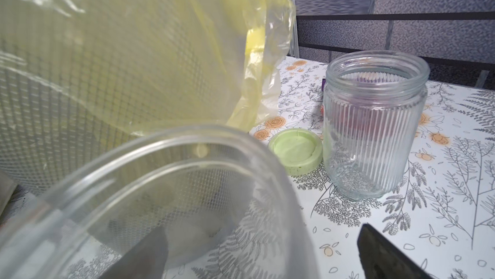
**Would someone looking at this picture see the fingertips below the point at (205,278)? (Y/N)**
N

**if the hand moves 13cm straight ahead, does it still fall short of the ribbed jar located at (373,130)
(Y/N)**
N

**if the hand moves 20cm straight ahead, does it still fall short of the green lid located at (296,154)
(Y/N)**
N

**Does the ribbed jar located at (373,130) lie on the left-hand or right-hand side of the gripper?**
right

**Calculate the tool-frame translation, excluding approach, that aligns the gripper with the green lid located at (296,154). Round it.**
0.05m right, 0.08m down

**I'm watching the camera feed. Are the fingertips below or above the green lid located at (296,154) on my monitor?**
below

